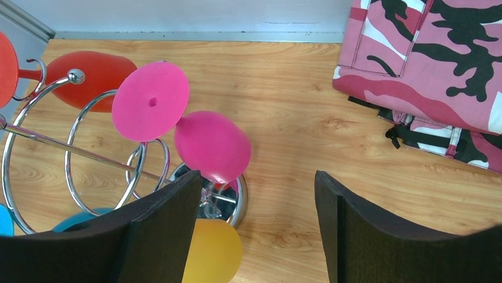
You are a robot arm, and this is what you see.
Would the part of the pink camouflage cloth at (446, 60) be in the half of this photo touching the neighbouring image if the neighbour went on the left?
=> No.
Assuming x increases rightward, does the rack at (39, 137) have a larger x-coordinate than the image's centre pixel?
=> No.
